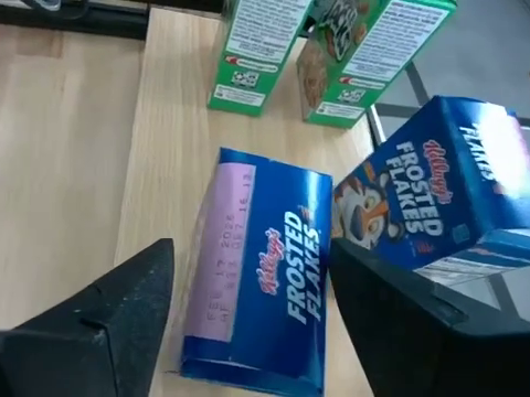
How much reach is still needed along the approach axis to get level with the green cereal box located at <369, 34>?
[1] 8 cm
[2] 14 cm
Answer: 2
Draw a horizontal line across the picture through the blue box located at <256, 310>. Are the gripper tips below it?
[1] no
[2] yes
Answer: 1
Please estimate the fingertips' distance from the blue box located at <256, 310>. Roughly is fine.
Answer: 2 cm.
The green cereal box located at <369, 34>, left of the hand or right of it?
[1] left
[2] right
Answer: 2
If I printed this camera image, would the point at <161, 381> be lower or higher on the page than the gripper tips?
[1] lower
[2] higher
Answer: 1
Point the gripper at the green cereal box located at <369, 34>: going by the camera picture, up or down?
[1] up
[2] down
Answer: 1
